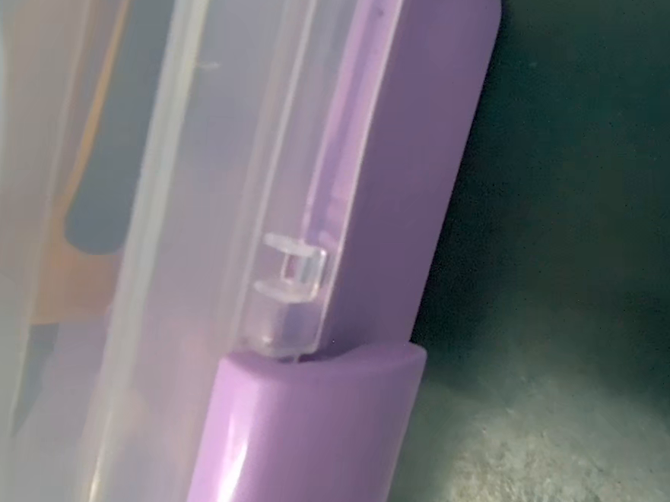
Query: What's the camera's distance to point (627,144), in inches?
Result: about 5.3 inches
Query: What's the depth to point (426,239), in inches?
Result: about 6.1 inches
Query: How much further from the lens than point (290,32) is point (563,421), in inches?
Result: about 1.8 inches
Query: what's the real distance point (395,369) to point (627,144)
Report lengths in inches.
Result: about 3.5 inches
Query: Give me the range from the camera to point (395,369). Report lengths in inches.
Result: about 4.6 inches
Query: Is the gap between the camera and point (608,279) smaller than 8.3 inches?
Result: yes
